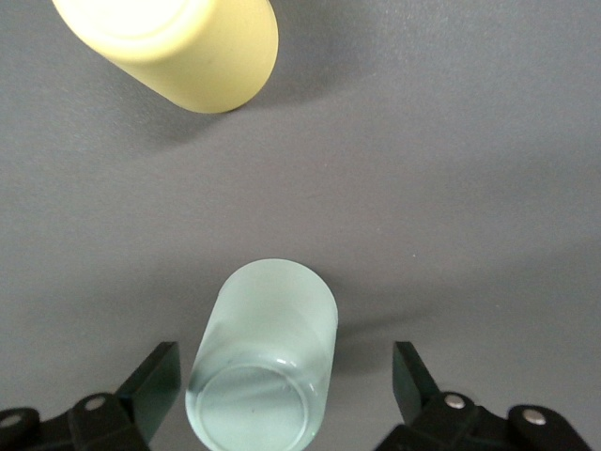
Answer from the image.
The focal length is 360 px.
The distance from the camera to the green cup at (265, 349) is 0.128 m.
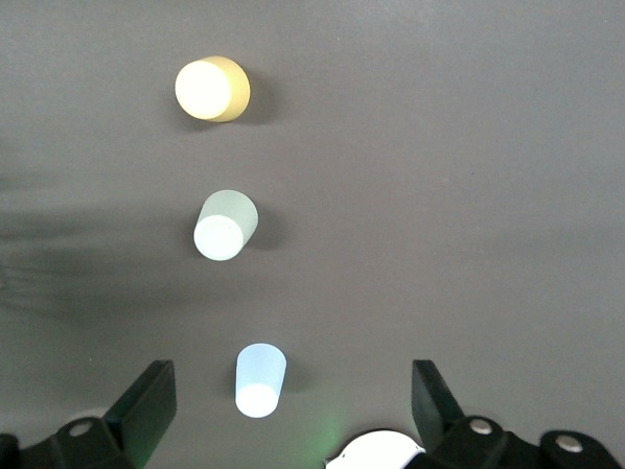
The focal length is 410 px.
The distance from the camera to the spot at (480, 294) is 0.606 m.
